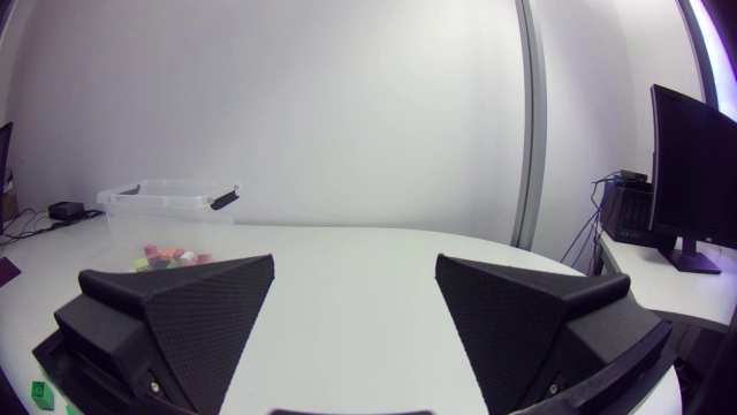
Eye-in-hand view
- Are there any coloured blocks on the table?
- Yes, there are several.
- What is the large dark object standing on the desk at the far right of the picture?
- A computer monitor
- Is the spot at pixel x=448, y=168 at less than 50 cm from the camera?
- No
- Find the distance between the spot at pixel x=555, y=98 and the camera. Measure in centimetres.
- 79.5 cm
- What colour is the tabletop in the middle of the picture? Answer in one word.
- White
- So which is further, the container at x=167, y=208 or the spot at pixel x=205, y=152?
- The spot at pixel x=205, y=152
